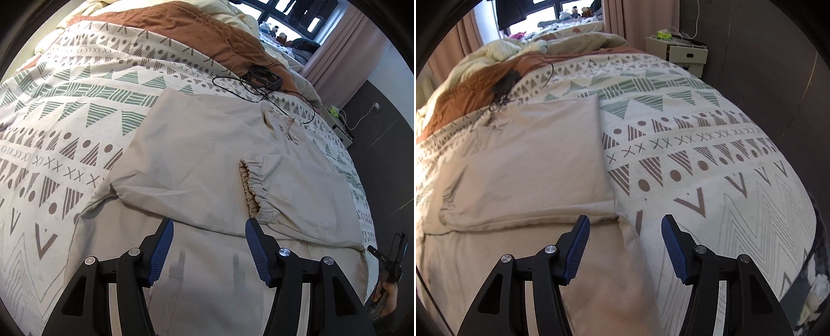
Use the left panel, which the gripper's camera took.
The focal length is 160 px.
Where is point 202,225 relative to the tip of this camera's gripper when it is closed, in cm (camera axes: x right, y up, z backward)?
(-0.6, -2.2, -5.9)

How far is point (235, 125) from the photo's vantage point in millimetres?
325

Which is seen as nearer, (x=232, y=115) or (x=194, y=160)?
(x=194, y=160)

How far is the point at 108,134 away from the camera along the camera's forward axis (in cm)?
22.2

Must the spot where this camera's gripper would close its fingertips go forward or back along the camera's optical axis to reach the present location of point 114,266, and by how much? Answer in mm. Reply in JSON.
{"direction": "back", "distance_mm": 64}

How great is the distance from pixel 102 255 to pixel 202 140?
22.9 cm

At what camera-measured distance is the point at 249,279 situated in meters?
0.170

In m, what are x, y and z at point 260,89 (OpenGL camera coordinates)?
(0.201, 0.346, -0.514)

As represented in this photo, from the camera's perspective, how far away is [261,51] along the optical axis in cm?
47.1

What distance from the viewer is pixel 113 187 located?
0.515ft

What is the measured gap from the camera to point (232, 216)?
0.211 m

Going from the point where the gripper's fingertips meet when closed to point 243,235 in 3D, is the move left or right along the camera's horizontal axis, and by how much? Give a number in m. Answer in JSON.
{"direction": "right", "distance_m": 0.048}

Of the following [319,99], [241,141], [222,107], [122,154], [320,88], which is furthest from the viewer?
[320,88]

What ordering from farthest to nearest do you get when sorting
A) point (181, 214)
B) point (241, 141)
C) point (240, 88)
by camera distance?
point (240, 88) → point (241, 141) → point (181, 214)

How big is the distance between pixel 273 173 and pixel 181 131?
0.614ft

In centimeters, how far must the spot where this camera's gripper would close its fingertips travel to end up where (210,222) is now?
6.8

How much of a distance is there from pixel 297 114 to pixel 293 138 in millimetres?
206

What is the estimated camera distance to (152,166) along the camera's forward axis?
199mm

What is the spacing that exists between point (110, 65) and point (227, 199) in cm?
47.2

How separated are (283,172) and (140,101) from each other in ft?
1.102

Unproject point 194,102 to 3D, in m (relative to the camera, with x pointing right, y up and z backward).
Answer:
(-0.029, 0.173, -0.324)

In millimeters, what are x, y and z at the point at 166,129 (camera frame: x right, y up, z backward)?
(-70, 85, -253)

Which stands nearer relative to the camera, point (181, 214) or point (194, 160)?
point (181, 214)

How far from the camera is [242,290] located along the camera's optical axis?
0.522 ft

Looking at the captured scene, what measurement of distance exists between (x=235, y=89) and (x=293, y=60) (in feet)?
4.203

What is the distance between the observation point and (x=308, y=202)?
0.920ft

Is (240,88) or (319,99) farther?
(319,99)
